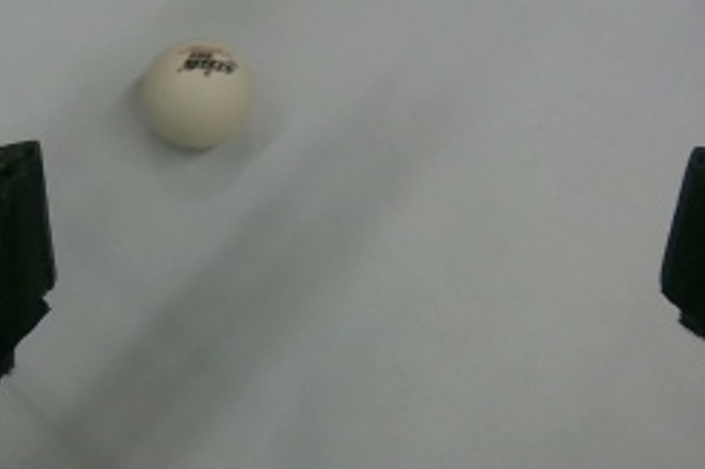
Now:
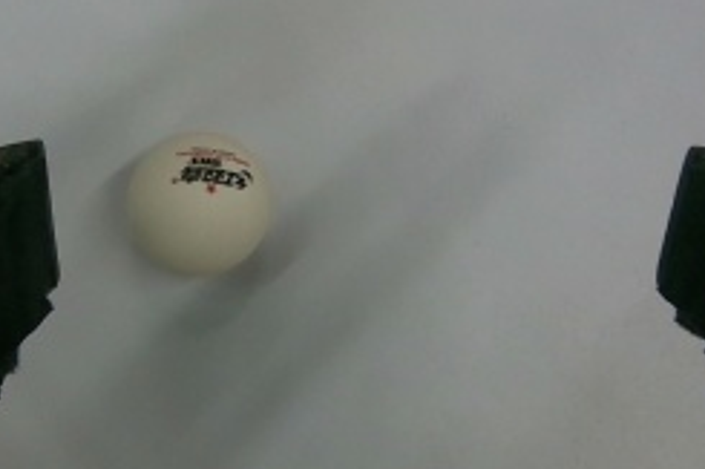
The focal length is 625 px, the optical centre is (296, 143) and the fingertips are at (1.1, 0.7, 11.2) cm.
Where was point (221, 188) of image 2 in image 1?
[214, 73]
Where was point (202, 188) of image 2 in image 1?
[200, 73]
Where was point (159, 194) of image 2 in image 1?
[169, 81]
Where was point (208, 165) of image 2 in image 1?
[203, 58]
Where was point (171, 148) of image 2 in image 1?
[174, 51]
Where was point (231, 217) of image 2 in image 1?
[223, 94]
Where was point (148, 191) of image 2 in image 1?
[159, 82]
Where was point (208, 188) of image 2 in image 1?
[205, 73]
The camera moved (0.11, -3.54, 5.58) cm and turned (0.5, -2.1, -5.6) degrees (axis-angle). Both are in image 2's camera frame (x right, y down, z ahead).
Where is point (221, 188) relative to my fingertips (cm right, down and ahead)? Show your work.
In image 1: (214, 73)
Lens distortion: small
Without the rotation = (214, 73) rotated by (-0.5, 2.1, 5.6) degrees = (244, 72)
Parallax in y = 72 - 188 = -116 px
Pixels from centre = 72 - 143 = -71 px
Depth = (focal length × move down - pixels from centre × move ahead) / parallax = (625 × (-3.54) - (-71) × 5.58) / (-116) = (-2212.5 - (-396.18)) / (-116) = -1816.32 / (-116) = 15.7 cm
Right of the camera = (x - centre x) × depth / focal length = (221 - 296) × 15.7 / 625 = -1.9 cm
Down from the camera = (y - centre y) × depth / focal length = (188 - 143) × 15.7 / 625 = 1.1 cm
From the fingertips = (right, down, depth) - fingertips = (-1.9, 1.1, 15.7) - (1.1, 0.7, 11.2) = (-3.0, 0.4, 4.5) cm
Is that point where the fingertips would close? no
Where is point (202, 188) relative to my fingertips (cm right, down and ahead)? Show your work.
In image 1: (200, 73)
Lens distortion: small
Without the rotation = (200, 73) rotated by (-0.5, 2.1, 5.6) degrees = (230, 71)
Parallax in y = 71 - 188 = -117 px
Pixels from centre = 71 - 143 = -72 px
Depth = (focal length × move down - pixels from centre × move ahead) / parallax = (625 × (-3.54) - (-72) × 5.58) / (-117) = (-2212.5 - (-401.76)) / (-117) = -1810.74 / (-117) = 15.5 cm
Right of the camera = (x - centre x) × depth / focal length = (202 - 296) × 15.5 / 625 = -2.3 cm
Down from the camera = (y - centre y) × depth / focal length = (188 - 143) × 15.5 / 625 = 1.1 cm
From the fingertips = (right, down, depth) - fingertips = (-2.3, 1.1, 15.5) - (1.1, 0.7, 11.2) = (-3.4, 0.4, 4.3) cm
Is that point where the fingertips would close? no
